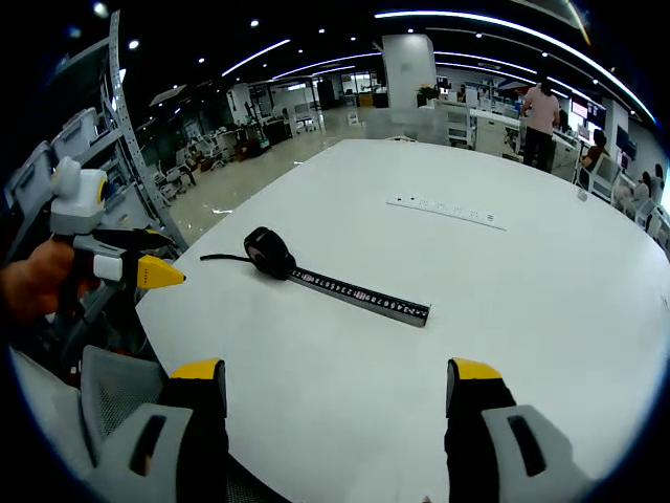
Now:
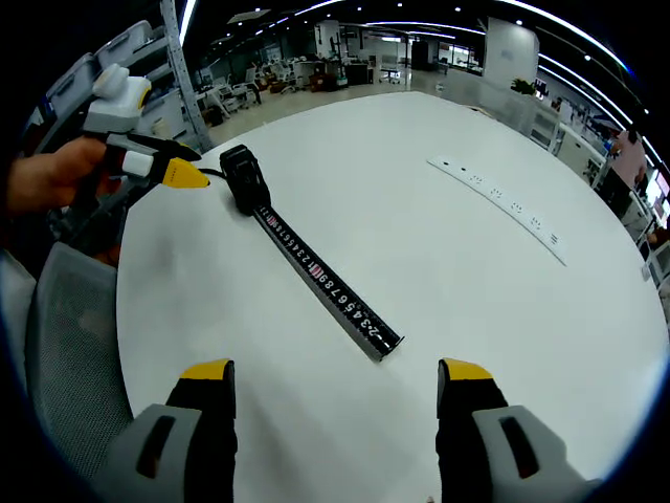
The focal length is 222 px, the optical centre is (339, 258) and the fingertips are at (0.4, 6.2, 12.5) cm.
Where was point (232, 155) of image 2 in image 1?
[259, 237]
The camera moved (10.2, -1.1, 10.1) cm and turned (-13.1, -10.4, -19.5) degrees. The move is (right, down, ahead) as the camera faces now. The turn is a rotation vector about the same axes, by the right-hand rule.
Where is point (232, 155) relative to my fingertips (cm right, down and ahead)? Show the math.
Match in image 1: (259, 237)
Lens distortion: too large to triangulate
Depth by eye: about 24.3 cm
Right of the camera: about -13.8 cm
Down from the camera: about -13.4 cm
Offset = (right, down, depth) - fingertips = (-13.8, -13.4, 24.3) - (0.4, 6.2, 12.5) = (-14.2, -19.6, 11.8) cm
Is that point where the fingertips would close? no
